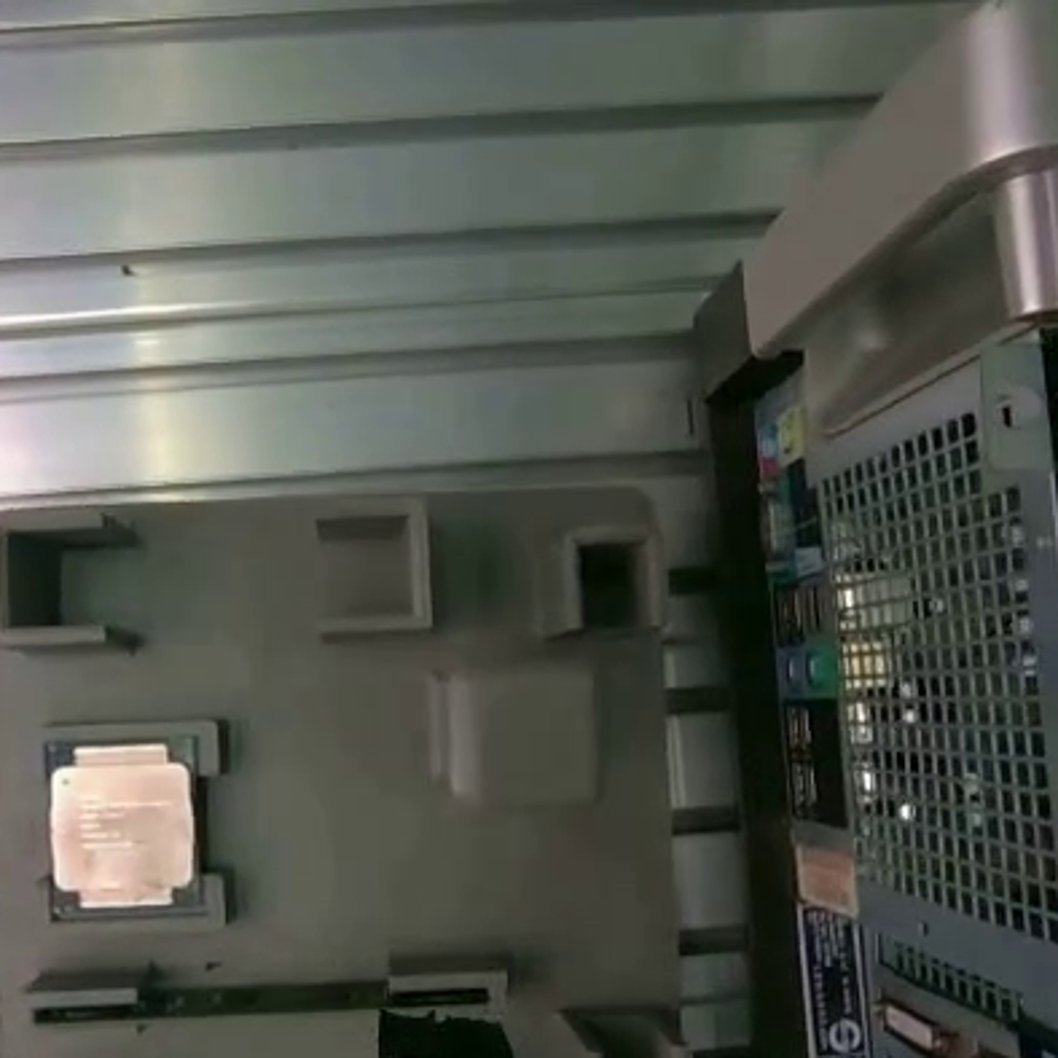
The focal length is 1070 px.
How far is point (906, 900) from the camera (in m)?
0.267
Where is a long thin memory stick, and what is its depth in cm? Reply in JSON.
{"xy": [248, 994], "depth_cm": 33.5}
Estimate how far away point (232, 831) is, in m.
0.340
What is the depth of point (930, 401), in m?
0.239
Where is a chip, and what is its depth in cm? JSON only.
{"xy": [116, 817], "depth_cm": 32.4}
